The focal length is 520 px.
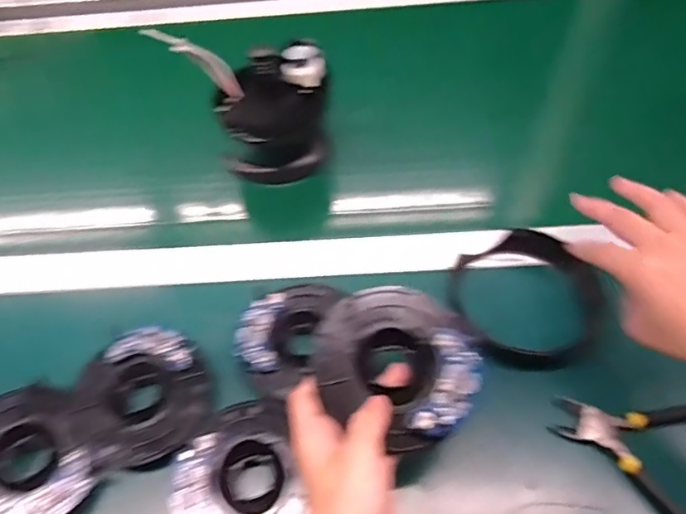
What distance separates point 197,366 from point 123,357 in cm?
5.7

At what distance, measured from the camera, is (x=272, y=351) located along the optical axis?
39.3 cm

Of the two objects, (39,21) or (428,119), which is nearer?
(39,21)

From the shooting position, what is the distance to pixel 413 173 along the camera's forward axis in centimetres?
110.8

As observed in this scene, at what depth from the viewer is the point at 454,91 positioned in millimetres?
972

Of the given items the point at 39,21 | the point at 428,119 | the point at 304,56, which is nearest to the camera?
the point at 304,56

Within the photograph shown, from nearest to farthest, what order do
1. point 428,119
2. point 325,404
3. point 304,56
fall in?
point 325,404 → point 304,56 → point 428,119

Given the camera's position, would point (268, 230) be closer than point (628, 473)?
No

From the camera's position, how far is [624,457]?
1.192ft

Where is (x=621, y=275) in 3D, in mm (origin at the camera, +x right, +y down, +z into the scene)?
(177, 12, 342)

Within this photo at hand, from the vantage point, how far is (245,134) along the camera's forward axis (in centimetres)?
50.5

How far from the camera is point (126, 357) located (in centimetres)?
39.3

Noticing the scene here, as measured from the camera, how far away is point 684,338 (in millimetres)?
319

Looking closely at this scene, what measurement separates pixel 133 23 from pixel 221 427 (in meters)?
0.763

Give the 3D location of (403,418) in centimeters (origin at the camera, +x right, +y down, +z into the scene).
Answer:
(3.7, 9.9, 32.2)

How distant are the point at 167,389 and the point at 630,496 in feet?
1.081

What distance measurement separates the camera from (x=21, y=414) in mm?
370

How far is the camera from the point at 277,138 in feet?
1.707

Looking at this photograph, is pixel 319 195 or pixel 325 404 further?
pixel 319 195

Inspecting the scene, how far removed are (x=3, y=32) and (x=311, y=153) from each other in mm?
597

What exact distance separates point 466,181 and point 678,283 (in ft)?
2.406

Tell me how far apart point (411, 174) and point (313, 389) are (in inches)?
33.16

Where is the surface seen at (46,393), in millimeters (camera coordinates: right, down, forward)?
(-223, 103, 381)
